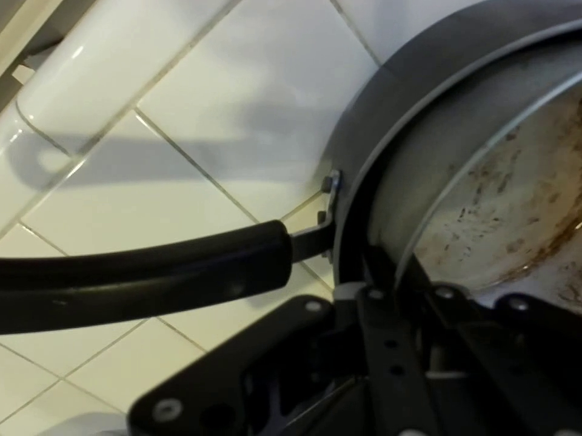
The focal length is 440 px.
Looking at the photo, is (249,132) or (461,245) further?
(249,132)

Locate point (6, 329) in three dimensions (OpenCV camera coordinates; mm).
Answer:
(-104, 41, 167)

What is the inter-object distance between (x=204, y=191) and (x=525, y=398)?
219mm

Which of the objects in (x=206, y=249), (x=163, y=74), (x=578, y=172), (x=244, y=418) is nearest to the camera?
(x=244, y=418)

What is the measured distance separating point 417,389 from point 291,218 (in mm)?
202

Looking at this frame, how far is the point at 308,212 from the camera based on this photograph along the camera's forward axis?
27.6cm

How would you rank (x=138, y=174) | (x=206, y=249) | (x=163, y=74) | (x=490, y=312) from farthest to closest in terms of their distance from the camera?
(x=138, y=174)
(x=163, y=74)
(x=206, y=249)
(x=490, y=312)

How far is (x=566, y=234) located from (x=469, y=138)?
0.135m

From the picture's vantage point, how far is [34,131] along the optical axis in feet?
0.816

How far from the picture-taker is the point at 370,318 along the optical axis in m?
0.110

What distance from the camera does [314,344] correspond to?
116mm

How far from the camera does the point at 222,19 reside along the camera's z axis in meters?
0.214

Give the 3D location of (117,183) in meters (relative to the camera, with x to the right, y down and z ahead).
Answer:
(-0.102, -0.021, 0.267)

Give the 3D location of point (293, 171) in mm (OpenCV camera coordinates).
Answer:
(2, -27, 261)

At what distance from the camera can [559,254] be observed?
0.225 meters

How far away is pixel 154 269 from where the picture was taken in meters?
0.166

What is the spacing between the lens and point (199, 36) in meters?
0.218

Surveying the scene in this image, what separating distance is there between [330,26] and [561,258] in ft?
0.542

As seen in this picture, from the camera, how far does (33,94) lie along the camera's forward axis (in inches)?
9.42

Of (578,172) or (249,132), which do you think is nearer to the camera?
(578,172)

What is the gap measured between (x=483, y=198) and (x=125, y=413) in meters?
0.351

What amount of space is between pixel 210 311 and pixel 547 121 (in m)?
0.244

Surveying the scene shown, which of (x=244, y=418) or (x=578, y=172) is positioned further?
(x=578, y=172)
